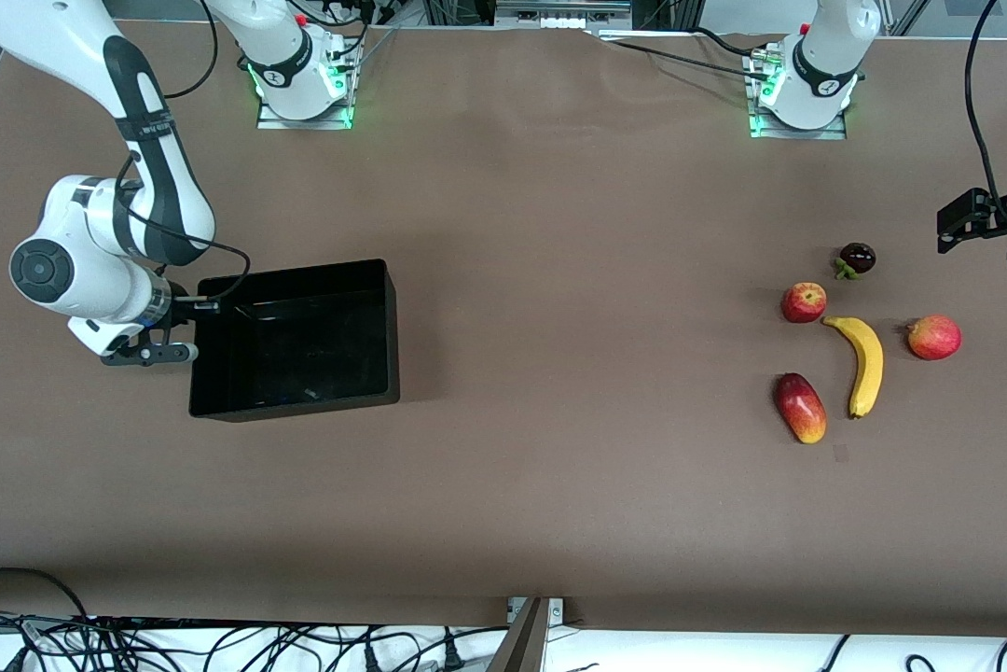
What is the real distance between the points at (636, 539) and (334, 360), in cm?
61.0
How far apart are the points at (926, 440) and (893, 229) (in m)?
0.409
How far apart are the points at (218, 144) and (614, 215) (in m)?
0.821
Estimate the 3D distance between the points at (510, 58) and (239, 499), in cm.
101.3
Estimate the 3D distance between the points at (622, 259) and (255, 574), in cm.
83.1
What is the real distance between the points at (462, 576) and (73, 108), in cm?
124.1
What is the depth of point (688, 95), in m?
1.275
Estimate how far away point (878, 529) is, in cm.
100.7
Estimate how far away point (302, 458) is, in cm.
104.0
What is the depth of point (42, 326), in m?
1.119
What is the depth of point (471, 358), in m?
1.102
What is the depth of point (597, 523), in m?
1.007
